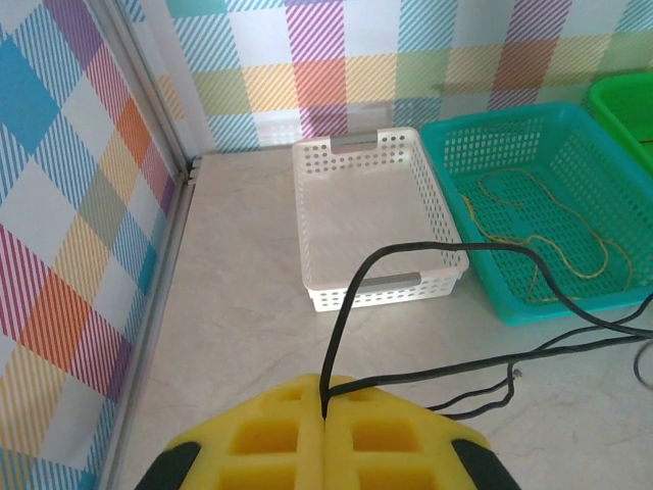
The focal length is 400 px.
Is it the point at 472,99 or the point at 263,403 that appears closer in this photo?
the point at 263,403

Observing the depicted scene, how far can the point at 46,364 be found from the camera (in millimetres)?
427

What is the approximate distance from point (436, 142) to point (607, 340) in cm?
36.1

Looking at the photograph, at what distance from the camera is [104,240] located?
0.55 metres

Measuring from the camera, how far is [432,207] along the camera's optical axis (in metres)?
0.61

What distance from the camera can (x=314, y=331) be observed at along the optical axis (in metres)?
0.55

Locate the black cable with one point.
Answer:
(408, 248)

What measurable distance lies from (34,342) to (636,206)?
2.458 ft

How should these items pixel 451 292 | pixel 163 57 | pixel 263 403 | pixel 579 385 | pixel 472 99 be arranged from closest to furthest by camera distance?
1. pixel 263 403
2. pixel 579 385
3. pixel 451 292
4. pixel 163 57
5. pixel 472 99

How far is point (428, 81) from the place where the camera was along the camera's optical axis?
70.0 cm

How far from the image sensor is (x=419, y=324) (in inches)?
21.31

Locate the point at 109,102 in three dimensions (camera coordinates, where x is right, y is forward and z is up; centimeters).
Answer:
(-31.5, 59.3, 21.5)

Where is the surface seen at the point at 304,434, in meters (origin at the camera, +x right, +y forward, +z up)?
(-0.003, 0.066, -0.031)

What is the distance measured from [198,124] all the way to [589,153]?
2.172ft

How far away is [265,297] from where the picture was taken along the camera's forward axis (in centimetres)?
58.6

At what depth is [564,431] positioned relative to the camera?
44.8 centimetres

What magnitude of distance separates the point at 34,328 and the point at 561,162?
770 millimetres

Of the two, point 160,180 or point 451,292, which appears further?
point 160,180
